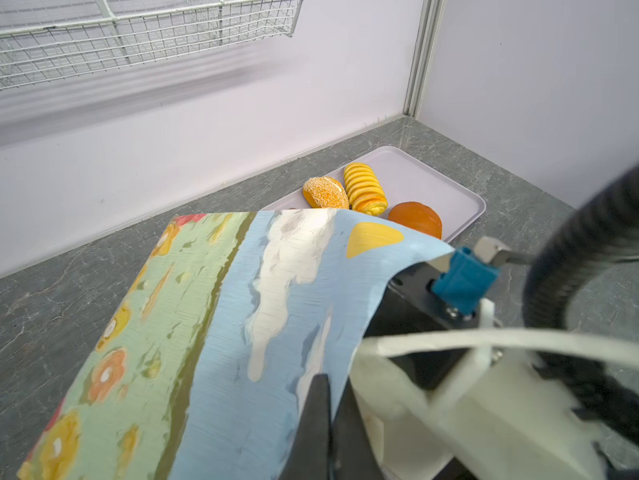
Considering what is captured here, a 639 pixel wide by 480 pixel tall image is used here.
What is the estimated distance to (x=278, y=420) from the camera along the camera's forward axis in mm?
106

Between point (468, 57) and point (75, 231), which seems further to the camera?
point (468, 57)

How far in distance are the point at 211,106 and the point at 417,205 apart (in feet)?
1.380

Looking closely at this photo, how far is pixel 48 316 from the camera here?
405 mm

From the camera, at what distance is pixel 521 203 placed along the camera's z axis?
530 millimetres

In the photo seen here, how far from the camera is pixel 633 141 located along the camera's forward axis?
443 millimetres

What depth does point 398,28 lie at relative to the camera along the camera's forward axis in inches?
25.13

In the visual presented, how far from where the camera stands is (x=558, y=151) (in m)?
0.522

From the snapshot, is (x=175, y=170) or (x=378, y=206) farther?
(x=175, y=170)

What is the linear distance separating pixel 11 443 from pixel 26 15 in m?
0.467

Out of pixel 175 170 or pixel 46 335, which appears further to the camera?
pixel 175 170

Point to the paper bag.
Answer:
(207, 333)

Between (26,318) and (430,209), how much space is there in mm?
641

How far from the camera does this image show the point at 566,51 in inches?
18.65

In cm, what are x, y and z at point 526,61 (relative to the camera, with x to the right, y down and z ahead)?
(41.5, -33.5, 52.6)

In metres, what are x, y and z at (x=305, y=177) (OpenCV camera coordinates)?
(-0.030, -0.130, 0.597)

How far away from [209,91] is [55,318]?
41.8cm

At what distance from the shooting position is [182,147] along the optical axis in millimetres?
524
